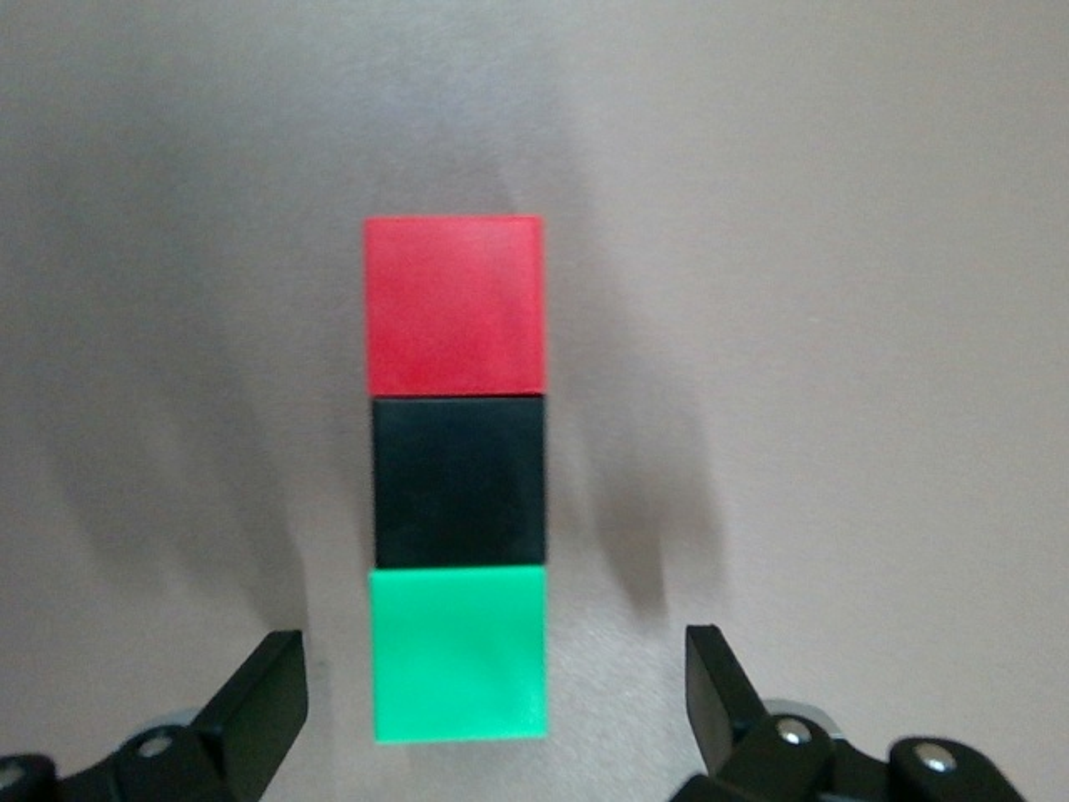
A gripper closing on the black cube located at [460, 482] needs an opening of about 3.2 centimetres.
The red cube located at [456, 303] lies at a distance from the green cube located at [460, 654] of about 6.7 centimetres.
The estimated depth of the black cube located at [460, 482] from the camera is 12.4 centimetres.
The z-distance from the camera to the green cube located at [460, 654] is 12.5 centimetres.
